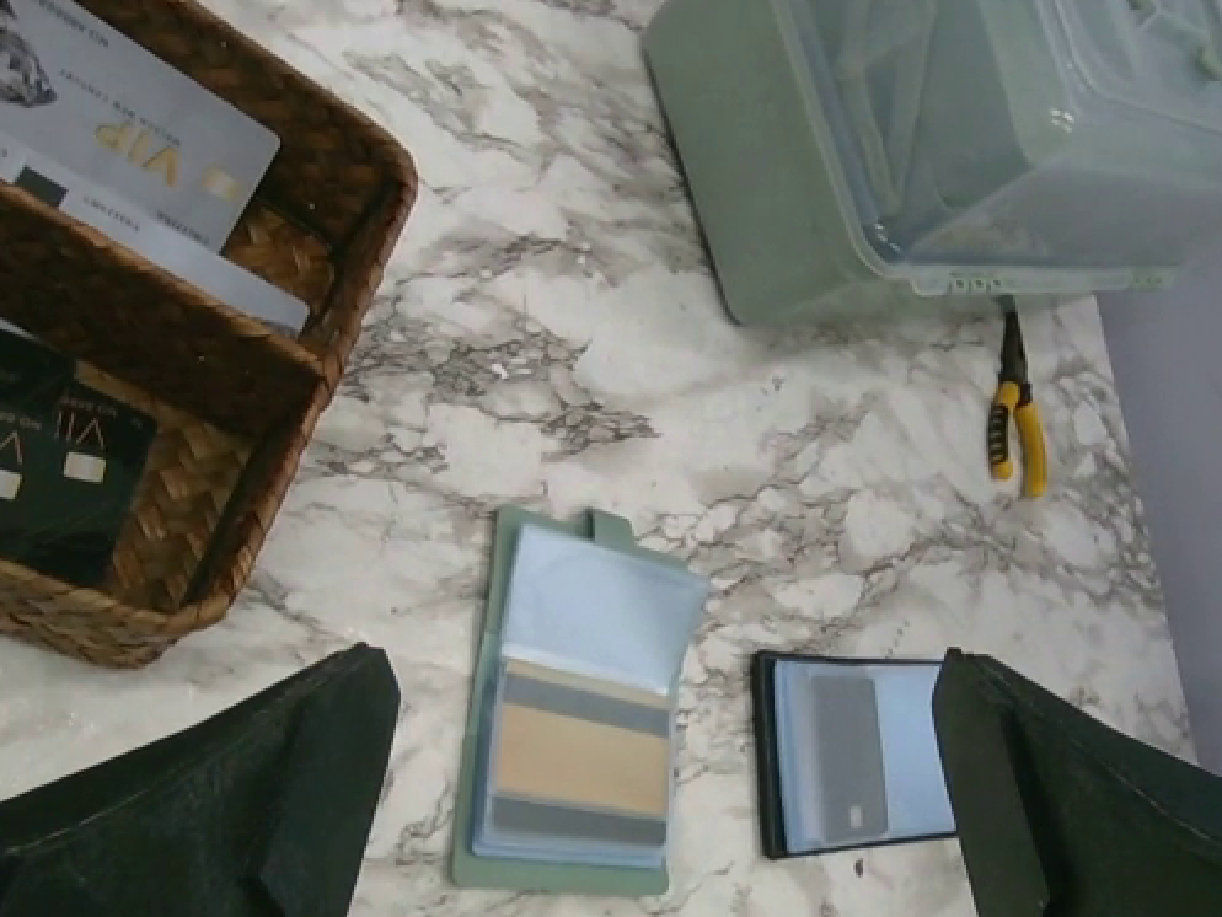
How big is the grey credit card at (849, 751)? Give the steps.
True span ~ 8.7 cm
Opposite edges: (843, 677), (857, 841)
Span in pixels = sqrt((857 - 843)**2 + (841 - 677)**2) = 165 px
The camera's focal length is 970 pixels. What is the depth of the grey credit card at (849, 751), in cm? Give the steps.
Depth = focal length * true span / span in pixels = 970 * 8.7 / 165 = 51.1 cm
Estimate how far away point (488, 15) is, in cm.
48.6
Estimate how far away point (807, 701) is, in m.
0.509
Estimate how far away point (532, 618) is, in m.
0.408
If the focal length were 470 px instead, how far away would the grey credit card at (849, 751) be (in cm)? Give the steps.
Depth = focal length * true span / span in pixels = 470 * 8.7 / 165 = 24.8 cm
